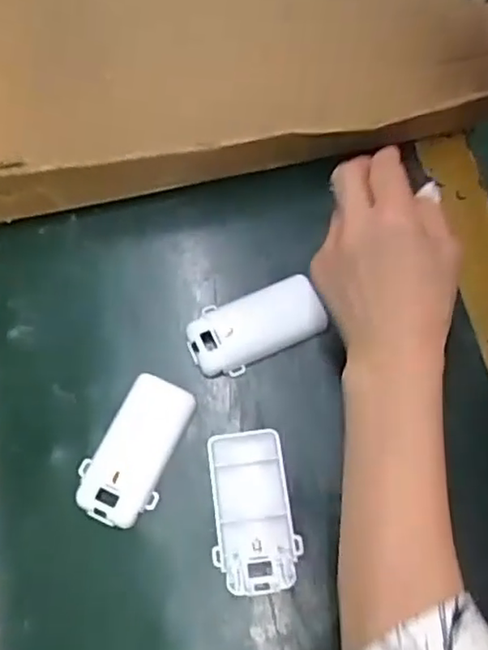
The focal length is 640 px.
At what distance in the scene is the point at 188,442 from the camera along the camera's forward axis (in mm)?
411

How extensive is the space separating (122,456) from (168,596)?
0.089 metres

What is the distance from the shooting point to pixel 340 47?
60.8 cm

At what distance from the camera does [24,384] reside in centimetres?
43.1

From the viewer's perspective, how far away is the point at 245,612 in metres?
0.381

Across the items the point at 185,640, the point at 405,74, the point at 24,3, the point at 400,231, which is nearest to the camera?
the point at 400,231

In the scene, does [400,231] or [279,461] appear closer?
[400,231]

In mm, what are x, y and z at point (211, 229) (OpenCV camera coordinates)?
(-23, -70, 469)

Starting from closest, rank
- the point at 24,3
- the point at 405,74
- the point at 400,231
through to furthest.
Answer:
the point at 400,231, the point at 24,3, the point at 405,74

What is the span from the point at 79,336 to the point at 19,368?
0.045 meters

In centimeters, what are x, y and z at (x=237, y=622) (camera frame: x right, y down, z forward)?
(-0.4, 17.8, 38.0)

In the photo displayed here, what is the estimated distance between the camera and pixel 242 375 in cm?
43.1

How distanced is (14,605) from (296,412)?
20.7 cm

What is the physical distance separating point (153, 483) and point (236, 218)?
200 millimetres

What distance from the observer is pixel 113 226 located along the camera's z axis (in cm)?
47.0

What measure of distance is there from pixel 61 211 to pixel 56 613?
0.894 ft

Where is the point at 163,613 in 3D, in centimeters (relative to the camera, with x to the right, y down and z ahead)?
(-4.8, 17.4, 38.5)

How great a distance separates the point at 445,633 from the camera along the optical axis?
0.886 ft

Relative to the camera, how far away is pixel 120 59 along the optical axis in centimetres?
59.9

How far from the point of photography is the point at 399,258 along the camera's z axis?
322 mm

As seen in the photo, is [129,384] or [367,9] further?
[367,9]

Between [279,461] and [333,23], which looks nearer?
[279,461]

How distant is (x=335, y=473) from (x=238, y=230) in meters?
0.186
